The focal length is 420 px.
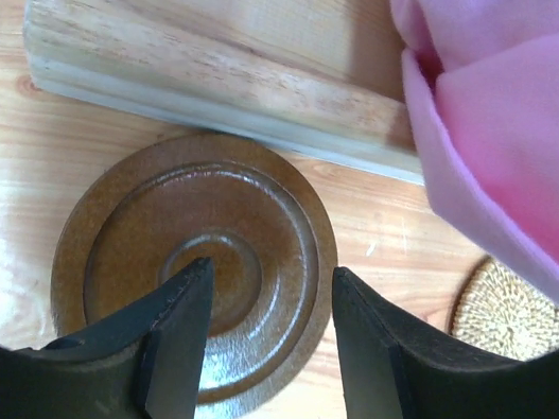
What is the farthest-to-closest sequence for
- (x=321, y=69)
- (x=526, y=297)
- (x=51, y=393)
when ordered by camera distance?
(x=526, y=297), (x=321, y=69), (x=51, y=393)

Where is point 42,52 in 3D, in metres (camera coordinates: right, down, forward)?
(-0.054, -0.036, 0.094)

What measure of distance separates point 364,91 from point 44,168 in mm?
106

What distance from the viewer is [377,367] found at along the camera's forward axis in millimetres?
82

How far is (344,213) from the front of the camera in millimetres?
194

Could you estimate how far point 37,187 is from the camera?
0.13m

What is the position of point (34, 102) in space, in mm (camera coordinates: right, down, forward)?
(-79, -34, 132)

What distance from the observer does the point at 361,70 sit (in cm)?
18.7

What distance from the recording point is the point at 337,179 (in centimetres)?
19.1

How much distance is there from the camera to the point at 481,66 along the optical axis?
111 mm

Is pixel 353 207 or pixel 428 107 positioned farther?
pixel 353 207

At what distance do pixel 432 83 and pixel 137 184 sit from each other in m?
0.10

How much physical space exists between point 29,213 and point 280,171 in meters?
0.09

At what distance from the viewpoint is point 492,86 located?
0.10 metres

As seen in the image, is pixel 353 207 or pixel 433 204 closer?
pixel 433 204

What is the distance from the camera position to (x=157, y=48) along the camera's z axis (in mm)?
99

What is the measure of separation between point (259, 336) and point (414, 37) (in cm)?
12.8

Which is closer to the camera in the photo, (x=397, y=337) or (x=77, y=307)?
(x=397, y=337)

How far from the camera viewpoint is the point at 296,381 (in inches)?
7.31

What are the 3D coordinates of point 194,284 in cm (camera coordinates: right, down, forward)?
(-2.4, 2.1, 11.6)

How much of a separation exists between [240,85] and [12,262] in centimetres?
9.3

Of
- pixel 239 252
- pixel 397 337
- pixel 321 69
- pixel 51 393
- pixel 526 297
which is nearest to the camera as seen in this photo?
pixel 51 393
